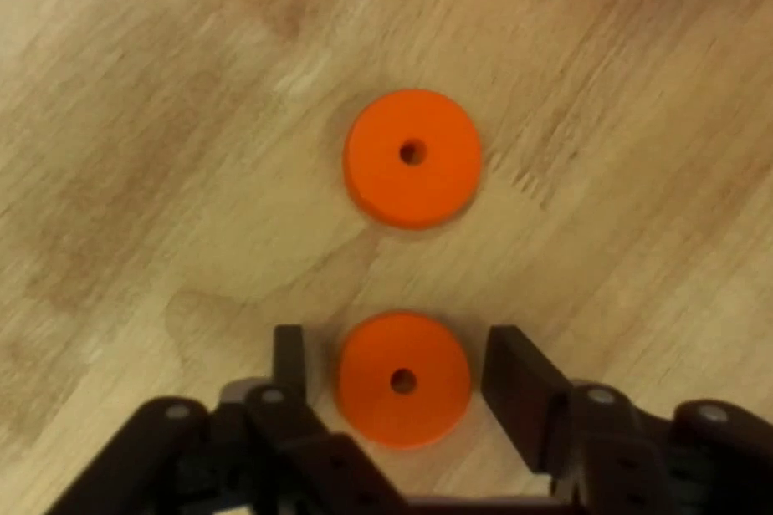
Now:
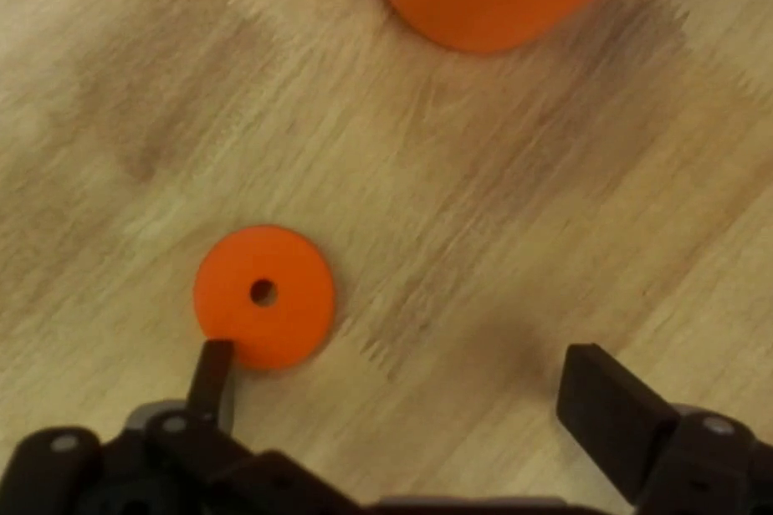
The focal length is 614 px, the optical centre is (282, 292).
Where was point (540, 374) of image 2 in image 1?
[694, 194]
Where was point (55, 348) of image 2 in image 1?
[220, 201]
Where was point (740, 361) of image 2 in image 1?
out of view
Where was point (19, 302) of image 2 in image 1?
[183, 161]
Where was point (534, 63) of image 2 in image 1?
out of view
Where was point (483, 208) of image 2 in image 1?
[625, 35]
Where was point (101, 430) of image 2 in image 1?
[269, 274]
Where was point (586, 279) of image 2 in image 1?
[735, 97]
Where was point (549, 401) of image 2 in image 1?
[704, 220]
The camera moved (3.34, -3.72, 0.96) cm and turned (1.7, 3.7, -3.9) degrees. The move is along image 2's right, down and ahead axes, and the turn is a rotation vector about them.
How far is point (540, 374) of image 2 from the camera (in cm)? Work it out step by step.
Match in image 1: (694, 194)
Lens distortion: small
Without the rotation = (694, 194) rotated by (-1.7, -3.7, 3.9) degrees = (642, 242)
Parallax in y = 242 − 374 = -132 px
Pixels from centre = 242 − 292 = -50 px
Depth = (focal length × move down − pixels from centre × move ahead) ÷ parallax = (614 × (-3.72) − (-50) × 0.96) ÷ (-132) = (-2284.08 − (-48)) ÷ (-132) = -2236.08 ÷ (-132) = 16.9 cm
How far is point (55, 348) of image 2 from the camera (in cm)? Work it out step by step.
Match in image 1: (220, 201)
Lens distortion: small
Without the rotation = (220, 201) rotated by (-1.7, -3.7, 3.9) degrees = (186, 213)
Parallax in y = 213 − 348 = -135 px
Pixels from centre = 213 − 292 = -79 px
Depth = (focal length × move down − pixels from centre × move ahead) ÷ parallax = (614 × (-3.72) − (-79) × 0.96) ÷ (-135) = (-2284.08 − (-75.84)) ÷ (-135) = -2208.24 ÷ (-135) = 16.4 cm
